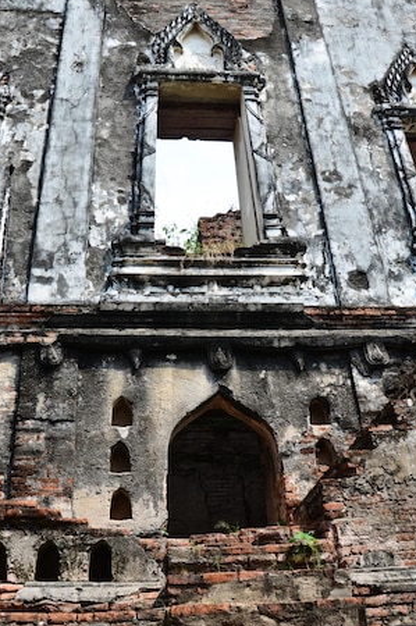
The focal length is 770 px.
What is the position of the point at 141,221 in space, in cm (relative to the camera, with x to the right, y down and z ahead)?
(-65, -88, 743)

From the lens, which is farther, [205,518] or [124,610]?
[205,518]

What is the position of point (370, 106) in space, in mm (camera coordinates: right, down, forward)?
(1875, -2379, 8797)

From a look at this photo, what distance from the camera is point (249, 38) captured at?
9.20 metres

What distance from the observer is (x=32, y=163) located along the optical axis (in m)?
7.80

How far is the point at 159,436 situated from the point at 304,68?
5030 mm

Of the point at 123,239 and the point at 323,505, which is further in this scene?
the point at 123,239

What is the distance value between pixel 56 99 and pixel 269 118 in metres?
2.35

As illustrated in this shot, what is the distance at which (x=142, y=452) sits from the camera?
6.02 metres

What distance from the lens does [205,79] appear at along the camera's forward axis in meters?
8.62

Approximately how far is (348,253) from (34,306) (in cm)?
305

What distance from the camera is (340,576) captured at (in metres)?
4.11

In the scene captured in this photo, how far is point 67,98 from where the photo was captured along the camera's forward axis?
8.31 meters

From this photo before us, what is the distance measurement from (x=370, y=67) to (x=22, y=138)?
421cm

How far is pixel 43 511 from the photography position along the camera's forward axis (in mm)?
5157

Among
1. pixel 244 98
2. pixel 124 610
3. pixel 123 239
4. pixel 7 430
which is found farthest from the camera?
pixel 244 98

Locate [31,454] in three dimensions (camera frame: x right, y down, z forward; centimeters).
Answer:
(-137, 109, 594)

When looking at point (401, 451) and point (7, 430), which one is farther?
point (7, 430)

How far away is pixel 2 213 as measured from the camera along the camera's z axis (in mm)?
7391

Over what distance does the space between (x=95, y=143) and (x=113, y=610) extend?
4969 millimetres

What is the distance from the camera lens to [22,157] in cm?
783

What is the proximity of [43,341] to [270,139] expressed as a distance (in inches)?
138

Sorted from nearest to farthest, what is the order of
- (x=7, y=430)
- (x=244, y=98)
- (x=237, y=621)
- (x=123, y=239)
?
1. (x=237, y=621)
2. (x=7, y=430)
3. (x=123, y=239)
4. (x=244, y=98)
